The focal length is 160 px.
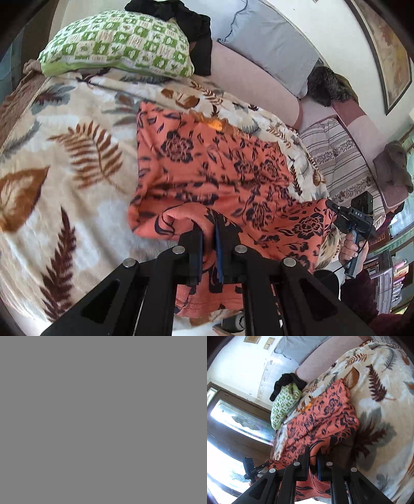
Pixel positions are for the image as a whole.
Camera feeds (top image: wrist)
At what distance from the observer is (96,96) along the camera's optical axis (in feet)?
0.916

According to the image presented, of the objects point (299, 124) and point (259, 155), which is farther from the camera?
point (299, 124)

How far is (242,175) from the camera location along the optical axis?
360 mm

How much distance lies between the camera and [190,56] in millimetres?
475

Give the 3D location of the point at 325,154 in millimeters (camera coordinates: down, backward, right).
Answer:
(-135, -734, 703)

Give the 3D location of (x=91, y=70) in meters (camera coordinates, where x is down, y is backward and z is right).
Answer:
(-0.301, -0.280, -0.324)

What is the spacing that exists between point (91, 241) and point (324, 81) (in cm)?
129.5

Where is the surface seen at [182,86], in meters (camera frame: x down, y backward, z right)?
(-0.316, -0.483, -0.084)

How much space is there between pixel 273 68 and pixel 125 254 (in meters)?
0.945

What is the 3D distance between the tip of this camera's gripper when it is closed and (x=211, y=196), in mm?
150

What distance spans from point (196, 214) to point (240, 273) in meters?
0.053

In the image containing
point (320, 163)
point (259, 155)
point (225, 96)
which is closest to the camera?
point (259, 155)

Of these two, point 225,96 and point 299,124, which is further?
point 299,124

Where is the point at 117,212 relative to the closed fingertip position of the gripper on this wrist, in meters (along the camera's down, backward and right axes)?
(0.014, -0.064, -0.124)

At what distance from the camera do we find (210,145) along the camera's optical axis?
1.177 feet

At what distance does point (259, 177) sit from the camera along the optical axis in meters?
0.401

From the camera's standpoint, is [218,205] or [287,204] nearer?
[218,205]

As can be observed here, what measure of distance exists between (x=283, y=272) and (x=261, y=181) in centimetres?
37.1

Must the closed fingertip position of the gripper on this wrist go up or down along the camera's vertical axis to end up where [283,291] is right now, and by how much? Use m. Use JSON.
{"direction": "down", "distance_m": 0.018}

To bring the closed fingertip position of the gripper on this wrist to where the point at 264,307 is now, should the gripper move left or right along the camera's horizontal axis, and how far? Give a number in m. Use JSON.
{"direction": "right", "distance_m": 0.022}

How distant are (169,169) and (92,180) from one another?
0.429 ft

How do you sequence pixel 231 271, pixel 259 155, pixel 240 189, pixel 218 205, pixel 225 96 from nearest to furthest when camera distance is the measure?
pixel 231 271 < pixel 218 205 < pixel 240 189 < pixel 259 155 < pixel 225 96

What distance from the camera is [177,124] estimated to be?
316mm

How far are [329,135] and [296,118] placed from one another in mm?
248

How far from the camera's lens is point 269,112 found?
2.351 feet

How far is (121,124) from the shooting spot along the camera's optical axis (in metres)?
0.285

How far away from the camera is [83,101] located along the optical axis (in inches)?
10.01
